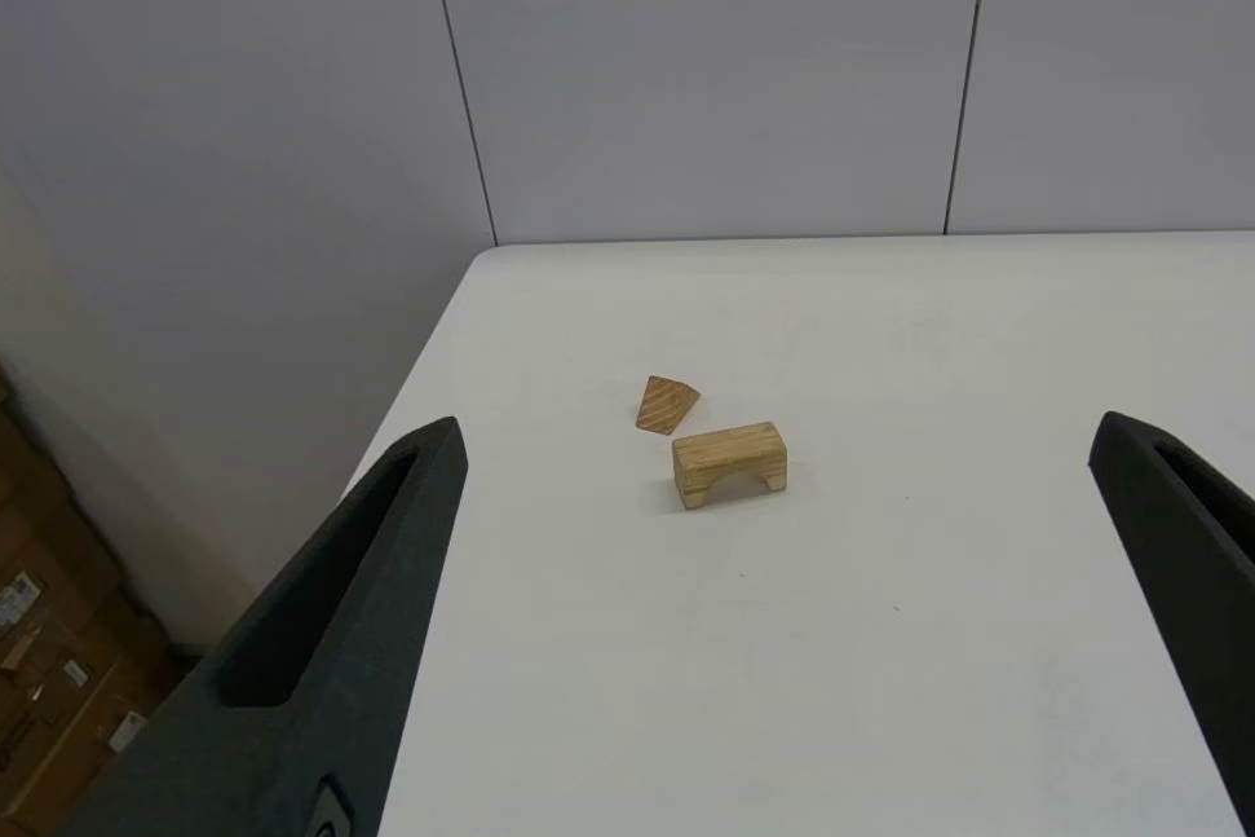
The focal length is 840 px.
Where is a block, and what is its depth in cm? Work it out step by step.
Pixel: (737, 450)
Edges: (675, 476), (786, 453)
Span in pixels = sqrt((786 - 675)^2 + (476 - 453)^2) = 113 px
Actual span ≈ 6.3 cm
Depth = focal length * actual span / span in pixels = 840 * 6.3 / 113 = 46.8 cm
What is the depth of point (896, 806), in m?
0.335
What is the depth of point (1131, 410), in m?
0.531
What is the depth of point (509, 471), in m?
0.502
